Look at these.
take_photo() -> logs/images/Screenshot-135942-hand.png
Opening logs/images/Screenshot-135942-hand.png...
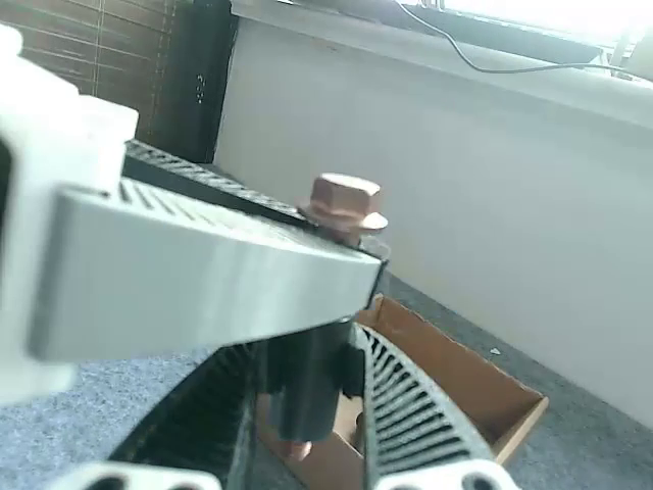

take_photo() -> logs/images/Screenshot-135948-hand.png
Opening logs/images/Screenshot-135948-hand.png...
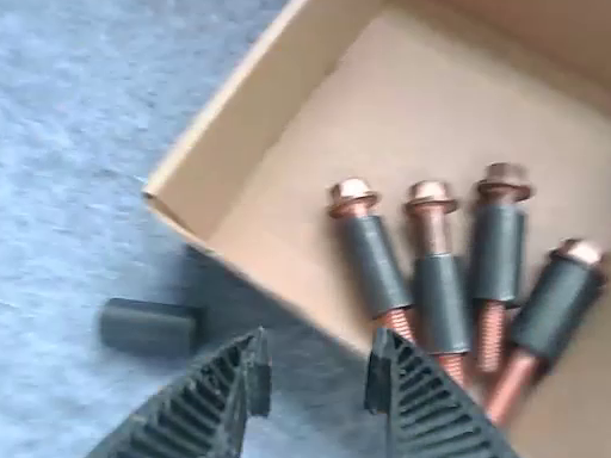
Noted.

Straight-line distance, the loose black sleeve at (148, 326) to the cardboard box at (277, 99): 9.4 centimeters.
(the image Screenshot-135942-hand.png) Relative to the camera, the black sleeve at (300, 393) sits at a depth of 11.4 centimeters.
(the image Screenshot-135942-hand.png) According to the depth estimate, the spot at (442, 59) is 46.1 centimeters from the camera.
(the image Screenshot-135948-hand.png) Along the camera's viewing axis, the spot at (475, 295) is 18.2 centimeters out.
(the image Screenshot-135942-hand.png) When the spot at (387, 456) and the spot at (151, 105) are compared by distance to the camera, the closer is the spot at (387, 456).
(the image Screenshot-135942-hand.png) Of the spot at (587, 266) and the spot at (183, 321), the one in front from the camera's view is the spot at (183, 321).
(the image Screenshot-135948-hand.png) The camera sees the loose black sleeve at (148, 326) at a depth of 18.7 centimeters.
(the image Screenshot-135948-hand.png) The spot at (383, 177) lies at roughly 21.3 centimeters from the camera.
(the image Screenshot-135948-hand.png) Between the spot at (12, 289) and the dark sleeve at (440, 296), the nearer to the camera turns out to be the dark sleeve at (440, 296).
